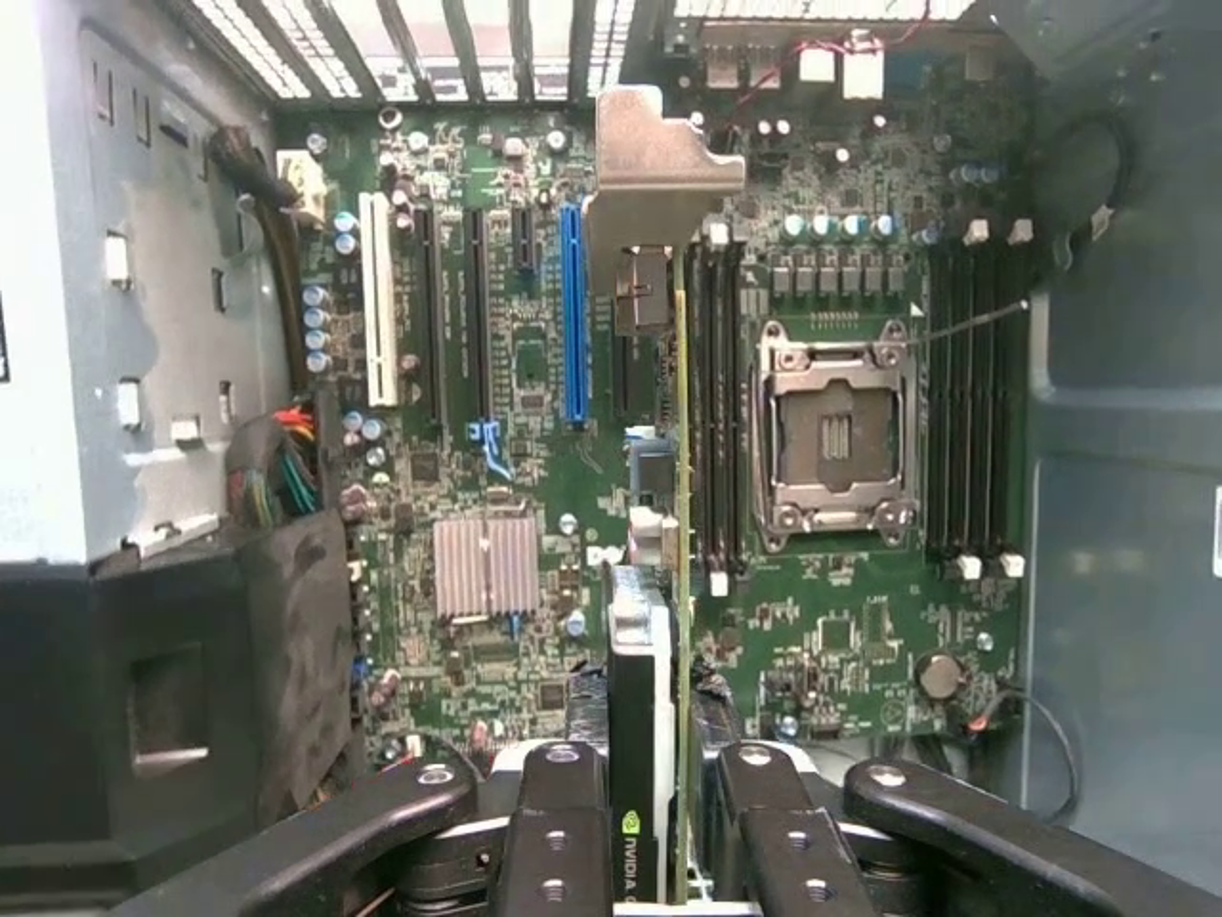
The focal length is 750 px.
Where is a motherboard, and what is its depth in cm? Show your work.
Location: (854, 373)
Edges: (341, 449), (1024, 386)
Size in pixels = √((1024 - 341)² + (449 - 386)²) = 686 px
Actual size ≈ 30.4 cm
Distance = focal length × actual size / size in pixels = 750 × 30.4 / 686 = 33.2 cm
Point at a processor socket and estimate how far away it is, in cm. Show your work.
Location: (833, 405)
Edges: (834, 342), (834, 530)
Size in pixels = 530 - 342 = 188 px
Actual size ≈ 8.3 cm
Distance = focal length × actual size / size in pixels = 750 × 8.3 / 188 = 33.1 cm
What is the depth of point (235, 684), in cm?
21.1
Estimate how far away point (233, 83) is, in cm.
27.1
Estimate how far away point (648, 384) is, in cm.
32.7
